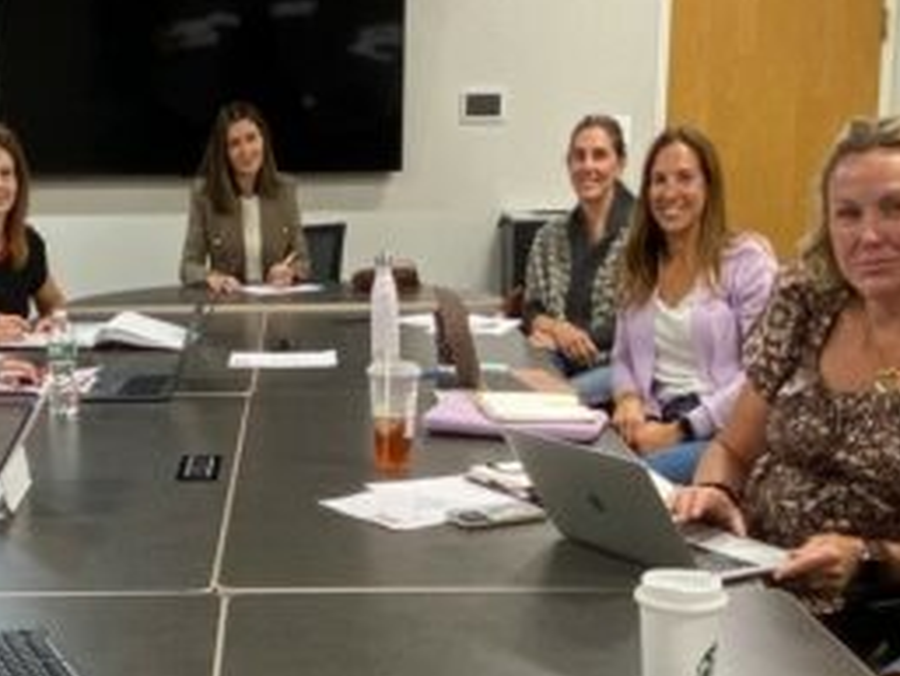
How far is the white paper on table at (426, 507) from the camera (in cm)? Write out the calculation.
Endpoints: (329, 511), (510, 495)
Physical size ~ 29.2 cm
Size in the image = sqrt((510 - 329)**2 + (511 - 495)**2) = 182 px
Focal length ~ 1400 px
Distance = focal length * physical size / size in the image = 1400 * 29.2 / 182 = 224.6 cm
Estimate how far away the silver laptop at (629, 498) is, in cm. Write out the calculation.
Endpoints: (517, 462), (780, 559)
Physical size ~ 39.0 cm
Size in the image = sqrt((780 - 517)**2 + (559 - 462)**2) = 280 px
Distance = focal length * physical size / size in the image = 1400 * 39.0 / 280 = 195.0 cm
